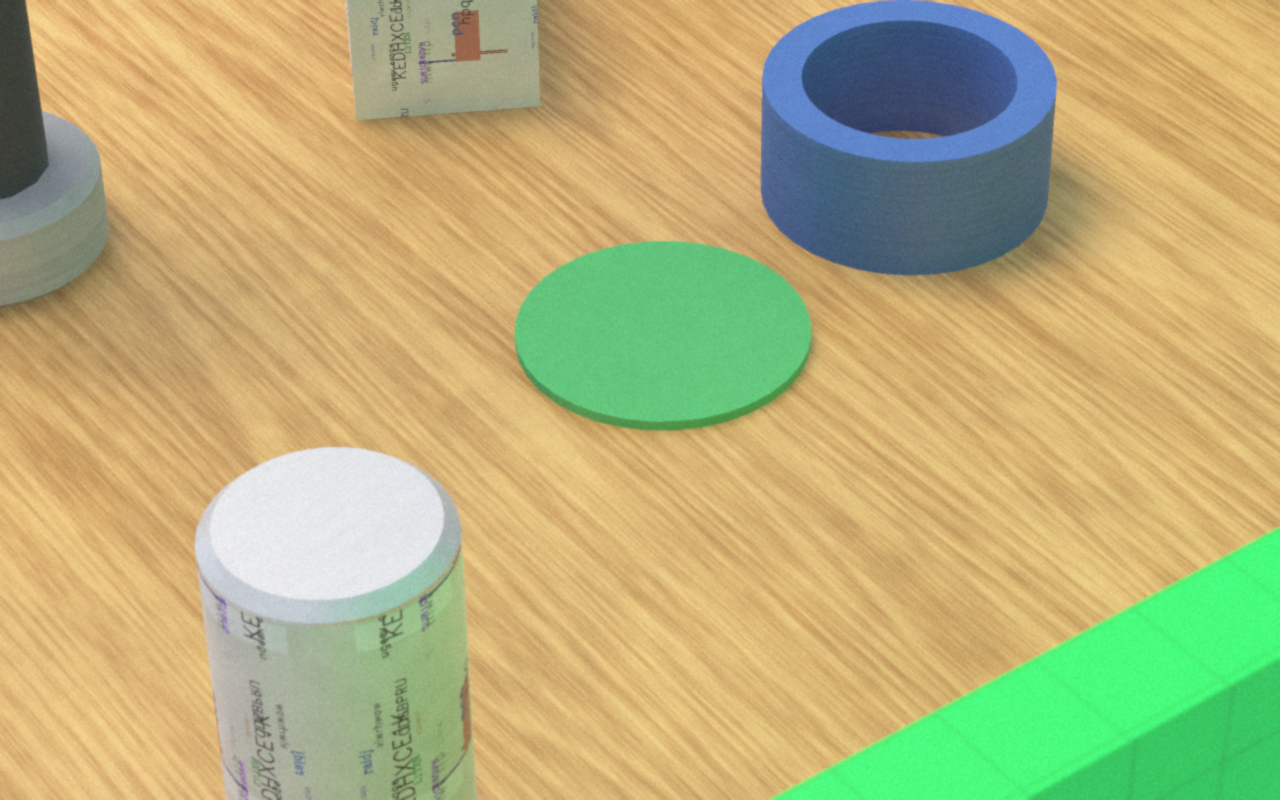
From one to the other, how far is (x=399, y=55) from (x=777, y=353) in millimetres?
202

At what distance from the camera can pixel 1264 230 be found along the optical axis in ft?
3.921

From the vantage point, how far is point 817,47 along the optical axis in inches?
47.39

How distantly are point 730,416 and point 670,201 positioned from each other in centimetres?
12.7

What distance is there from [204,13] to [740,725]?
1.462ft

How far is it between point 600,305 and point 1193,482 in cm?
21.3

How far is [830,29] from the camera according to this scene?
1.212 metres

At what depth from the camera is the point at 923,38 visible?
1.220 meters

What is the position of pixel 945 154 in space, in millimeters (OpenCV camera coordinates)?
(104, -84, 1150)

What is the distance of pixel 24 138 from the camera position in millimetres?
1151

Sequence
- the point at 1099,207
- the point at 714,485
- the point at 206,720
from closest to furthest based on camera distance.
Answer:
the point at 206,720 < the point at 714,485 < the point at 1099,207

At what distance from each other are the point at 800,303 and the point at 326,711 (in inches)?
14.54

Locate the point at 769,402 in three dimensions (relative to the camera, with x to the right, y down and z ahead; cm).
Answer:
(4.3, 0.1, 112.1)

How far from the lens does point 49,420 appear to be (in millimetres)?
1118

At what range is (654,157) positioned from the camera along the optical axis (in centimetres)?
123.4

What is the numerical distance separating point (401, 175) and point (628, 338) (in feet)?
0.435

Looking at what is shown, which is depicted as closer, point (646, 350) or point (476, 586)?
point (476, 586)

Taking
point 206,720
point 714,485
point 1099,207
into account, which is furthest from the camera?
point 1099,207

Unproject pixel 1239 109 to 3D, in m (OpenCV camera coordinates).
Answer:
(0.223, -0.108, 1.255)

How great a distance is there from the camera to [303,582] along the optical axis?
32.21 inches

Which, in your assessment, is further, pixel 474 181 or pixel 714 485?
pixel 474 181

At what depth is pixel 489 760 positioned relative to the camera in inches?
39.05

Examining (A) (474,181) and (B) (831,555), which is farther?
(A) (474,181)
